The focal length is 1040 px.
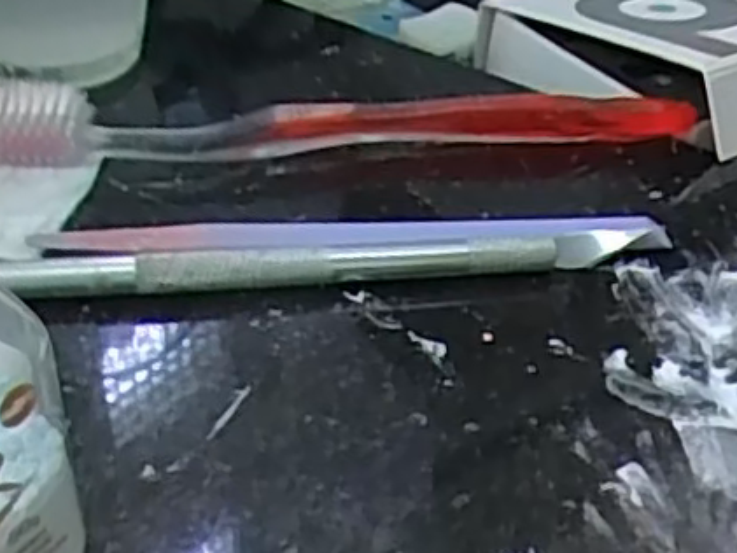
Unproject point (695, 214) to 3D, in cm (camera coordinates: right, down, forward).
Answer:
(7.8, -1.5, 24.7)

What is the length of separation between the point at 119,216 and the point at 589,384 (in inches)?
4.38

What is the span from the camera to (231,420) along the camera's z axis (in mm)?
186

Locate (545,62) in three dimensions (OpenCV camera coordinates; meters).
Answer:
(0.054, -0.065, 0.314)

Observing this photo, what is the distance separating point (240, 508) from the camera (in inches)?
6.72

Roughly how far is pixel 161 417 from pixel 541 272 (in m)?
0.087

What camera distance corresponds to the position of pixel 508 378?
0.198 meters

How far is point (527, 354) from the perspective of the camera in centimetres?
20.5

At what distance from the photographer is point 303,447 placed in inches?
7.19

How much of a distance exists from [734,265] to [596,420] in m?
0.063

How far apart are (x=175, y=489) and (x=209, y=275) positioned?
5.2 centimetres

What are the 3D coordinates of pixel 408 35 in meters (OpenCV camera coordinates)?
(0.013, -0.078, 0.336)

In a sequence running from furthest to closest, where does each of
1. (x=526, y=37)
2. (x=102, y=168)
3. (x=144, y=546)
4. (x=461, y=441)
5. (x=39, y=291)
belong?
(x=526, y=37), (x=102, y=168), (x=39, y=291), (x=461, y=441), (x=144, y=546)

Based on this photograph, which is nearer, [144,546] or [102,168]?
[144,546]

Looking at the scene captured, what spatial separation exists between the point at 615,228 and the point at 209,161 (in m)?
0.096

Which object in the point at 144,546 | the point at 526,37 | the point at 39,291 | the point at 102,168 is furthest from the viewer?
the point at 526,37

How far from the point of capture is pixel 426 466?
18.0 cm

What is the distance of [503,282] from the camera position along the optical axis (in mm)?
221

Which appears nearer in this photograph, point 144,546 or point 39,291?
point 144,546

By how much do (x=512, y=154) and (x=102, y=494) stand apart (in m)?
0.143

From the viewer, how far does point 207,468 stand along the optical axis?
177 mm

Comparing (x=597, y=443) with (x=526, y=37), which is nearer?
(x=597, y=443)

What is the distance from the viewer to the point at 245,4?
0.344 m
